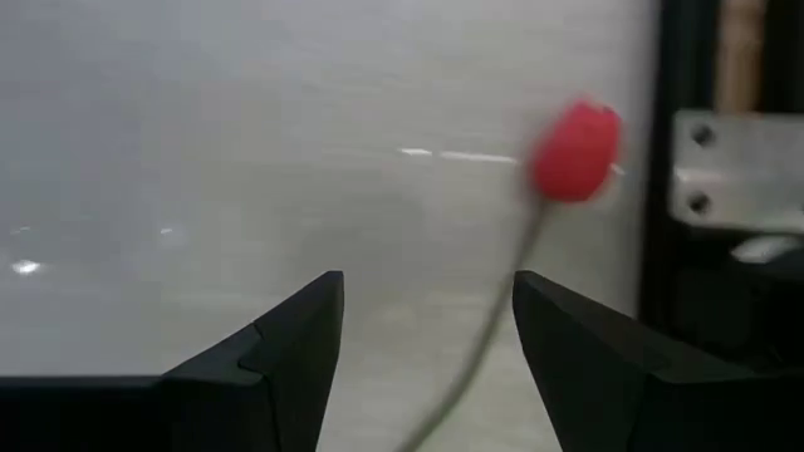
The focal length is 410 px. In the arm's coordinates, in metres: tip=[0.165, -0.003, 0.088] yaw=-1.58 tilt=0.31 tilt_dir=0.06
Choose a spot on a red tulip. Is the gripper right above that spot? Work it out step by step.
Red tulip: pixel (577, 151)
Spot straight below the gripper: (425, 248)
Gap right in the image ≈ 0.067 m
Gap up in the image ≈ 0.047 m
Image right, in the arm's axes = (cos(yaw), sin(yaw)) = (cos(-1.58), sin(-1.58)) = (-0.009, -1.000)
Image up, in the arm's axes = (-sin(yaw), cos(yaw)) = (1.000, -0.009)
Move = gap right * image right + gap up * image up = 0.067 * (-0.009, -1.000) + 0.047 * (1.000, -0.009) = (0.046, -0.067) m
Target = tip + move = (0.165, -0.003) + (0.046, -0.067) = (0.211, -0.070) m
Length of the move = sqrt(0.046^2 + (-0.067)^2) = 0.081 m
Lined up (within 0.02 m)? 0.081 >= 0.02, so no
